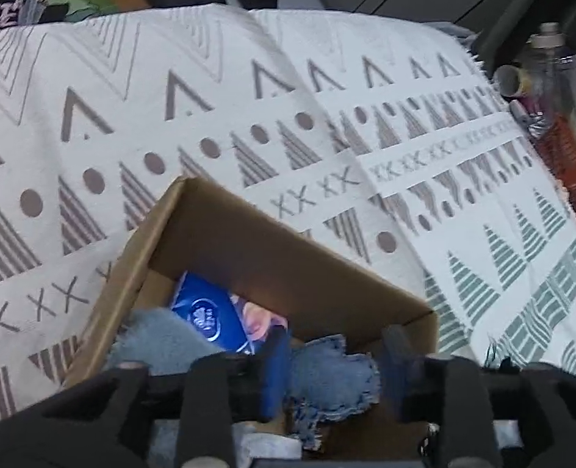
Find the difference in distance from the camera, the patterned cloth at x=37, y=139 versus the spot at pixel x=97, y=437. Use mm. Answer: 185 millimetres
I want to know how far the patterned cloth at x=37, y=139 is from the spot at pixel x=97, y=437. Use mm. Answer: 242 millimetres
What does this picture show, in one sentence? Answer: It shows my dark gripper over an open cardboard box holding a few small items, resting on a white cloth with a geometric print.
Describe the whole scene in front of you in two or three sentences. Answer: An open brown cardboard box sits on a white cloth printed with rows of triangles and teardrop shapes. Inside the box are a deep blue item, something pink beside it and some grey-blue crumpled material. My dark gripper is blurred along the bottom of the view, and a clear bottle-like object is partly visible at the upper right.
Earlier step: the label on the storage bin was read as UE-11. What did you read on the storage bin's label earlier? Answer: It read UE-11.
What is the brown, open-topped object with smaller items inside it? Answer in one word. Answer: Box
